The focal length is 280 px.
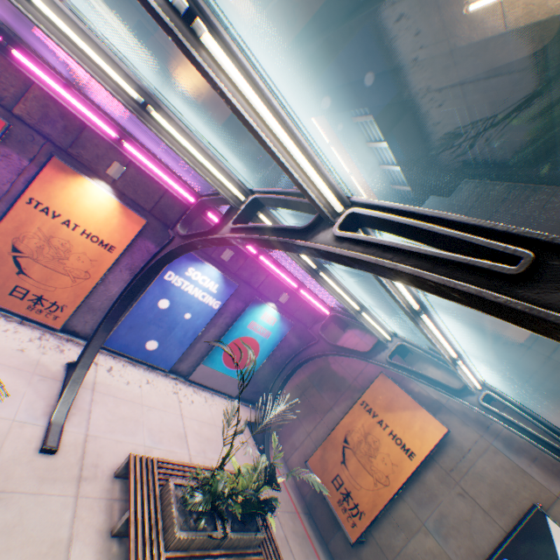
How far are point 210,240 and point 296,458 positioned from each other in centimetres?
1014

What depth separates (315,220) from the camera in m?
3.62

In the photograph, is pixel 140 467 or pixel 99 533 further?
pixel 140 467

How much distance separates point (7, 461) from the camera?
519 centimetres

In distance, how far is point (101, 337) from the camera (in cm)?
769

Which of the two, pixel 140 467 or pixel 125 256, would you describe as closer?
pixel 140 467

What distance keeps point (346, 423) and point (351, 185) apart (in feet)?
49.8

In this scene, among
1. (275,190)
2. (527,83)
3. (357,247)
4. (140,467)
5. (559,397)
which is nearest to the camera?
(357,247)

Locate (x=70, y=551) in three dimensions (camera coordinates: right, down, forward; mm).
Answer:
(-3555, 4609, 4750)

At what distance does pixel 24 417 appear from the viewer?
604 cm

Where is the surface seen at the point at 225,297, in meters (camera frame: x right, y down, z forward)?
(-2.11, 0.69, 10.80)

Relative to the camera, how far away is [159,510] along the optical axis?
5707 millimetres

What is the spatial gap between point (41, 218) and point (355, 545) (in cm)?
1330

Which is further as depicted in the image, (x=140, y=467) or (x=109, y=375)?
(x=109, y=375)

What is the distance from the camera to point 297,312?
42.2ft

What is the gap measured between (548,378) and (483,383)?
217 centimetres

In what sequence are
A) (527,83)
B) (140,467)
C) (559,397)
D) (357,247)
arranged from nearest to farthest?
(357,247) < (140,467) < (559,397) < (527,83)

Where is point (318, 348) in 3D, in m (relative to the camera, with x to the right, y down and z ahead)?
(1.64, 2.89, 11.78)

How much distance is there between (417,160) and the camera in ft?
41.6

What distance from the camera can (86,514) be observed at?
17.6 feet

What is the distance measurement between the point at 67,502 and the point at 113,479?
3.31 feet

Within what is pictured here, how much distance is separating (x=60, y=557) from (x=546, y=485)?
10.5 metres

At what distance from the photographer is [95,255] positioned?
27.5ft
